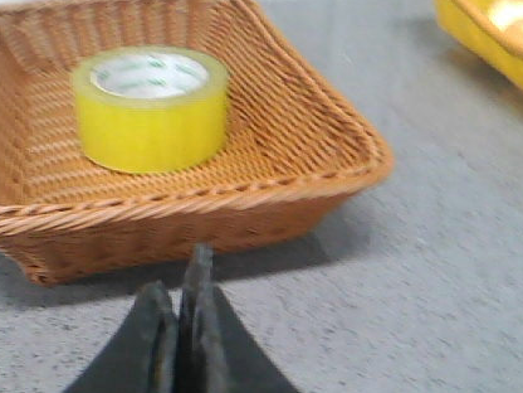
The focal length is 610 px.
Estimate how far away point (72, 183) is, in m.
0.42
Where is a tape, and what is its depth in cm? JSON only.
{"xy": [150, 108], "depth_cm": 39.3}
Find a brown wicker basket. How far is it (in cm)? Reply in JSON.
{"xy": [162, 210], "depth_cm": 30.0}
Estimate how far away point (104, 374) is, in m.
0.08
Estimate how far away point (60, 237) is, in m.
0.31
